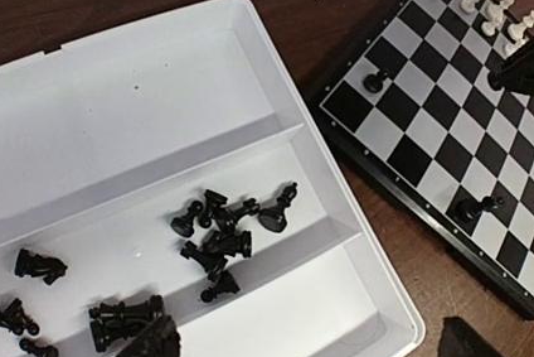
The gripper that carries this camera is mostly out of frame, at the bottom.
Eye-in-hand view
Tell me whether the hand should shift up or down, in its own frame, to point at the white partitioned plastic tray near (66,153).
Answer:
down
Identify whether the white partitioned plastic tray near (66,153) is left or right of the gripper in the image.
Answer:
left
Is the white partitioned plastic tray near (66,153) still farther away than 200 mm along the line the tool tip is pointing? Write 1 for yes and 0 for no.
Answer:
0
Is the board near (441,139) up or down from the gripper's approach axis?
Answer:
down
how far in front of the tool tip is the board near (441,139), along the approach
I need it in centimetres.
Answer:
23.9 cm
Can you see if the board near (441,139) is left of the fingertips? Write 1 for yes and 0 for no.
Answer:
0
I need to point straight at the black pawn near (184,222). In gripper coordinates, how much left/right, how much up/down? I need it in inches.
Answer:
3.1 in to the left / 2.8 in down
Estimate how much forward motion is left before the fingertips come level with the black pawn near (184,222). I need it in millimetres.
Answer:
140 mm
